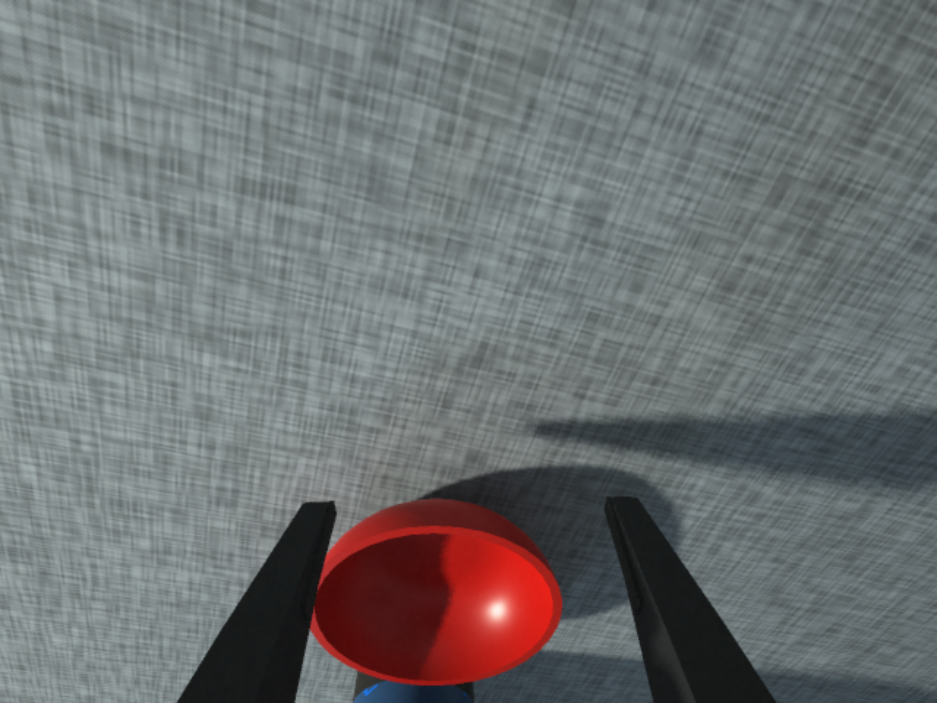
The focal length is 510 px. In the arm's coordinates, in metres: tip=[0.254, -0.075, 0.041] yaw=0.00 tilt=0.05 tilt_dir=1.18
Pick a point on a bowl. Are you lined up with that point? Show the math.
Bowl: at (435, 595)
Where the gripper would land: (466, 417)
Gap right in the picture: about -0.014 m
Gap up in the picture: about -0.079 m
Picture right, in the arm's axes = (cos(yaw), sin(yaw)) = (cos(0.00), sin(0.00)) = (1.000, 0.000)
Picture up, in the arm's axes = (-sin(yaw), cos(yaw)) = (0.000, 1.000)
Move = gap right * picture right + gap up * picture up = -0.014 * (1.000, 0.000) + (-0.079) * (0.000, 1.000) = (-0.014, -0.079) m
Target = tip + move = (0.254, -0.075) + (-0.014, -0.079) = (0.240, -0.154) m
Distance to move = sqrt((-0.014)^2 + (-0.079)^2) = 0.080 m
Lined up (within 0.02 m)? 0.080 >= 0.02, so no
